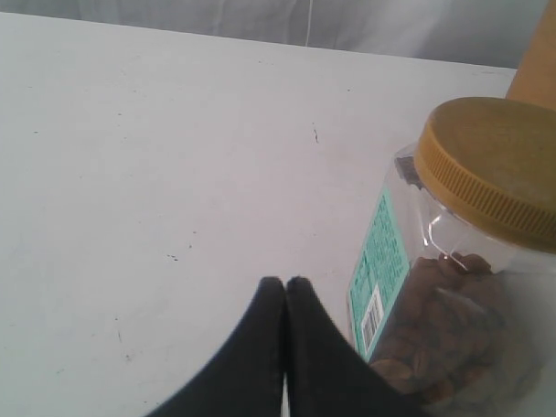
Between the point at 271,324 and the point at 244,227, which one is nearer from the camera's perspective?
the point at 271,324

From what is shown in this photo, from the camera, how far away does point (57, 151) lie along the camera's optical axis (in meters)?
0.404

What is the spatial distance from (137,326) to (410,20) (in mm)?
652

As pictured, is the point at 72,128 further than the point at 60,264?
Yes

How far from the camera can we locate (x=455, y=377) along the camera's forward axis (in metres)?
0.224

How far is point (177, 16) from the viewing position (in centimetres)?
73.2

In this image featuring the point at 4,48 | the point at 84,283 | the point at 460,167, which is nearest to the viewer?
the point at 460,167

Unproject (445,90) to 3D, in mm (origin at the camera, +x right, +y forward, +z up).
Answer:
(233, 621, 163)

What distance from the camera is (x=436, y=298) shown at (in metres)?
0.197

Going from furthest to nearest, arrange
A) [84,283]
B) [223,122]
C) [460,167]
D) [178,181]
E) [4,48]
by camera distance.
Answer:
[4,48] > [223,122] > [178,181] > [84,283] > [460,167]

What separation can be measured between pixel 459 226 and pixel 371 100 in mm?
418

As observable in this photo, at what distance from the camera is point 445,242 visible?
0.184 metres

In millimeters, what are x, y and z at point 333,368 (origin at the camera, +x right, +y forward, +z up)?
(9, 77, -27)

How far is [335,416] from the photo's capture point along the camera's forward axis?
62mm

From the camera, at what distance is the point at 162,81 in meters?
0.533

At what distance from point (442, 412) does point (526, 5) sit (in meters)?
0.691

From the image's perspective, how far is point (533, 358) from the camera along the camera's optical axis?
0.685 feet

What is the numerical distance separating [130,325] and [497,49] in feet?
2.386

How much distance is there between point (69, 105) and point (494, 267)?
0.435 m

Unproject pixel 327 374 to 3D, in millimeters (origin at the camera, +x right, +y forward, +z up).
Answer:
(8, 75, -27)

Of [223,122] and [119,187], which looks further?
[223,122]

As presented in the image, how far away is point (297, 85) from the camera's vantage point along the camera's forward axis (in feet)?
1.885

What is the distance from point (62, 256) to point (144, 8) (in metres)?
0.549
